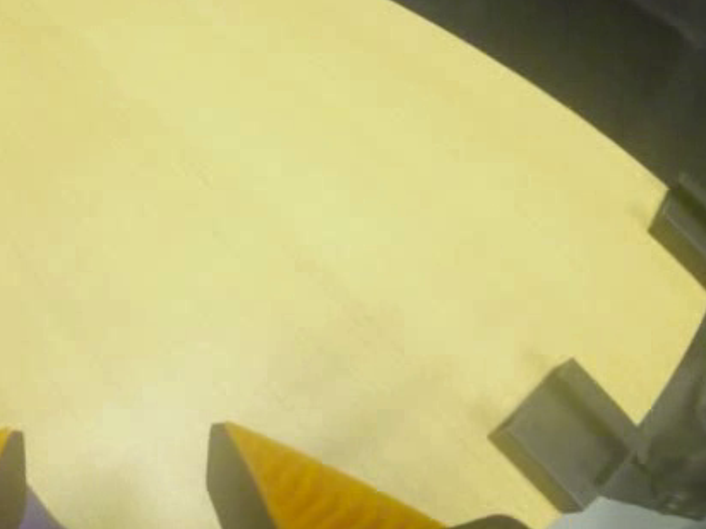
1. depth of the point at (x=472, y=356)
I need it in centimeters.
26.6cm
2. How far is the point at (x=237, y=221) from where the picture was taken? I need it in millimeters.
283mm
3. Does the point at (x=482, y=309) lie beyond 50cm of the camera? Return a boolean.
False
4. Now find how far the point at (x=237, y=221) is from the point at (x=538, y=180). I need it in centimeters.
18.3cm
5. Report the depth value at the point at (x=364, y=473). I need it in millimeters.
231mm
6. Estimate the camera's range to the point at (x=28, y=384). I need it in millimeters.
222mm
